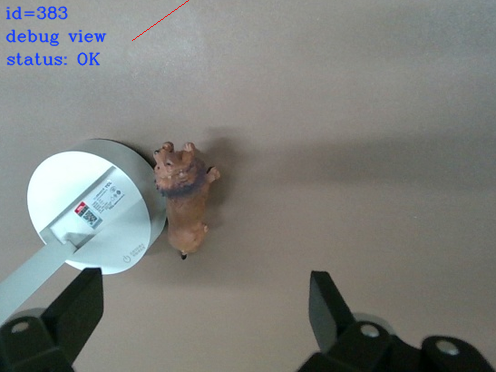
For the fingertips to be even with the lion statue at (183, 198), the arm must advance 7.8 centimeters.
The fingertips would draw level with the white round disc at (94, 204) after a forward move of 14.3 centimeters.
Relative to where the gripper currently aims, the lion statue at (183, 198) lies 2.0 centimeters left and 2.8 centimeters up.
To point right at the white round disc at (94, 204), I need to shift 10.7 centimeters left and 0.9 centimeters up.
